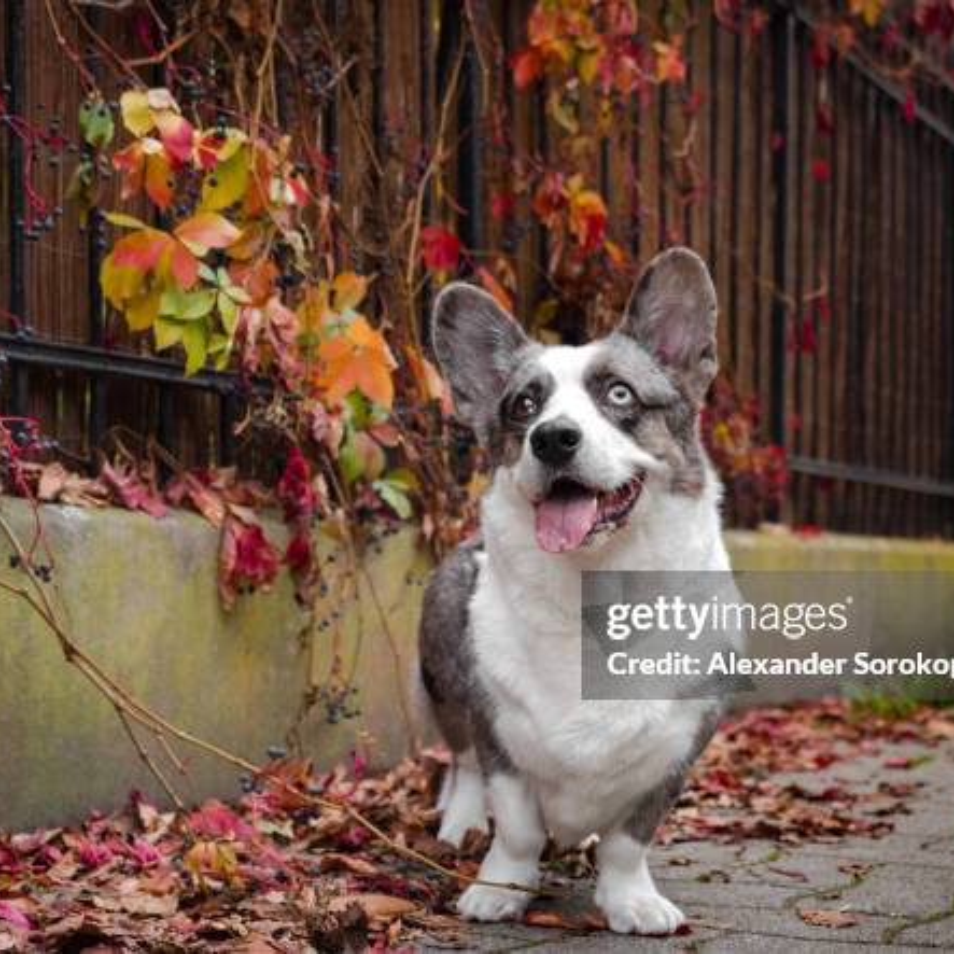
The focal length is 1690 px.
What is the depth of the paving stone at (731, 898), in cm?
332.8
